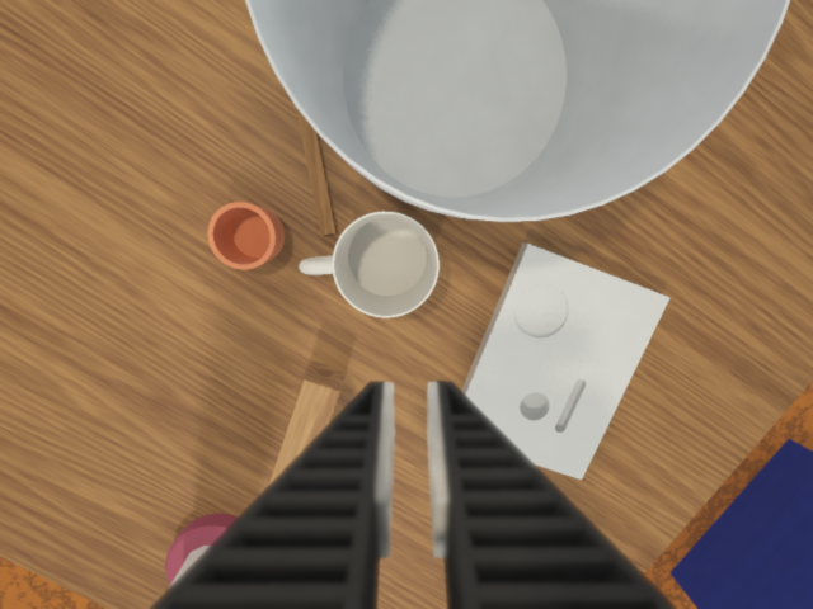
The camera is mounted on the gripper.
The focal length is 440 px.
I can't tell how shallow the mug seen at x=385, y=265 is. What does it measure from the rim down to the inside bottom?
7cm
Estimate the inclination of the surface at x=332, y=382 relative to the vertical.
1 deg
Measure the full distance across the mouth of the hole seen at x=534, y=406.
3cm
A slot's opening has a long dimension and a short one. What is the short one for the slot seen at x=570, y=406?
1cm
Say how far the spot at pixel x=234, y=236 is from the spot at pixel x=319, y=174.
9cm
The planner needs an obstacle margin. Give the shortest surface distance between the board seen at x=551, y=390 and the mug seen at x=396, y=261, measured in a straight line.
7cm
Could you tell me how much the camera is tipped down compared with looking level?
79 deg
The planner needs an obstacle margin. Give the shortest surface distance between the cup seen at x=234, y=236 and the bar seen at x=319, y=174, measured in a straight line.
3cm
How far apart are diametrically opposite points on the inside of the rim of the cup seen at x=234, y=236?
4cm
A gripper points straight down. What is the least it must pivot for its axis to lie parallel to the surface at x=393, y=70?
90 deg
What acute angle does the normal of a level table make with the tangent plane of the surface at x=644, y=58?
5 deg
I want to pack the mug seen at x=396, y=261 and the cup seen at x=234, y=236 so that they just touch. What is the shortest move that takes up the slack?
2cm
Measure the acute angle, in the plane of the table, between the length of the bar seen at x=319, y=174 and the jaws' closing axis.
81 deg
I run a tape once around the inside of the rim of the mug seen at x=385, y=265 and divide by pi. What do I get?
7cm
